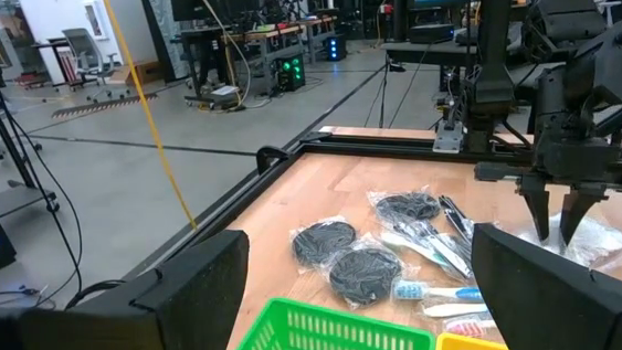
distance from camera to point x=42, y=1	5.23 m
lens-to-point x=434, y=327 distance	0.35 m
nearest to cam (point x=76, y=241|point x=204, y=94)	point x=76, y=241
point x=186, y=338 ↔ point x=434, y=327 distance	0.34 m
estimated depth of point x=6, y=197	2.62 m
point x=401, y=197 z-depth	0.57 m
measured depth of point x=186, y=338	0.07 m
